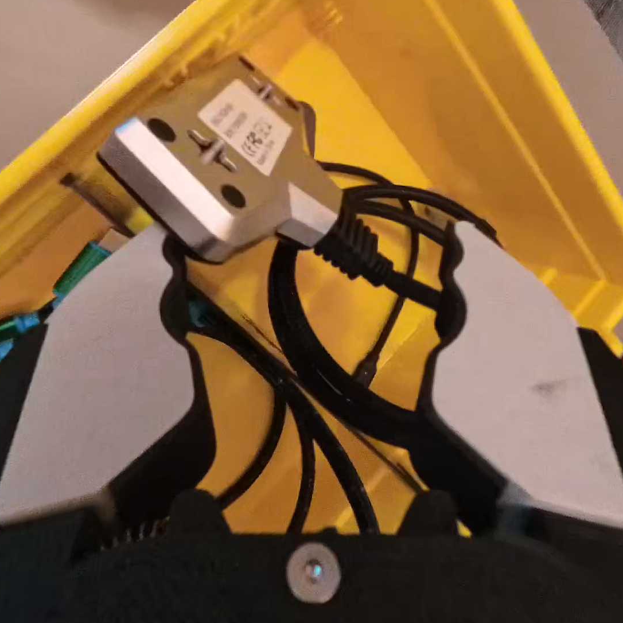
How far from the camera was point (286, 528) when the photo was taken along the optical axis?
0.264 m

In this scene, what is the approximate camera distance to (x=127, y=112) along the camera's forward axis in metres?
0.130

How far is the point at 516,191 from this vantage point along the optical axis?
0.704 ft

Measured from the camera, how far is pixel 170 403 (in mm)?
76

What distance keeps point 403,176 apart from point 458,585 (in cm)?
23.3

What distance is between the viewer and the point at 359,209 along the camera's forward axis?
23.1 centimetres

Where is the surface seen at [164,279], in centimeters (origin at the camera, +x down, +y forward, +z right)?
(-0.8, 10.0, -3.2)

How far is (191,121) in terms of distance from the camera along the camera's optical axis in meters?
0.115

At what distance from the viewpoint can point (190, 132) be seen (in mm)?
111

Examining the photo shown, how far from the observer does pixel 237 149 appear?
121 millimetres

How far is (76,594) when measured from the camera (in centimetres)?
5.3

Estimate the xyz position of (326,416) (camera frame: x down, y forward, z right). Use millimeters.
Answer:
(57, 275, 8)

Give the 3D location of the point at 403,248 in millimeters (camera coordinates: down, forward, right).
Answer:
(-40, 268, 54)
